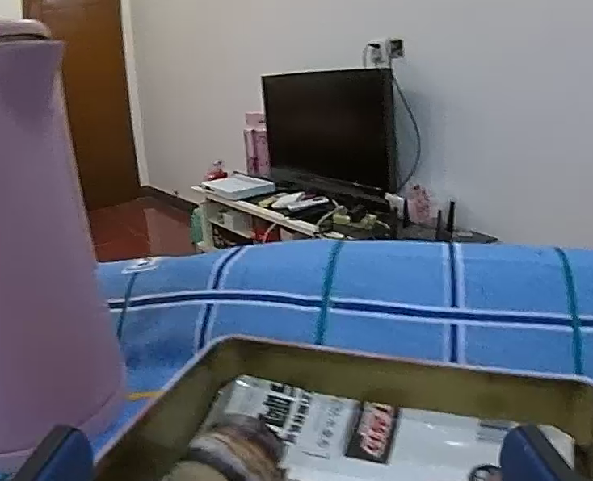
If I'm looking through this camera, how far away is the spot at (48, 242), in cm? No need to be exact.
Answer: Somewhere near 23 cm.
I need the actual distance from the spot at (313, 164) to the spot at (393, 135), not the on-screen one. In cm, please. No need to be exact.
Answer: 46 cm
What distance is the spot at (92, 156) from the camera at, in cm? No need to be exact.
Answer: 409 cm.
distance from camera to the spot at (60, 20), in cm? No need to be exact.
Answer: The camera is 365 cm from the spot at (60, 20).
Identify the one closer to the camera: the spot at (393, 135) or the spot at (313, 164).
Answer: The spot at (393, 135) is the nearer one.
How far away from the viewer does the spot at (405, 173) sit, in cm? No need to be exact.
Answer: Estimated at 181 cm.
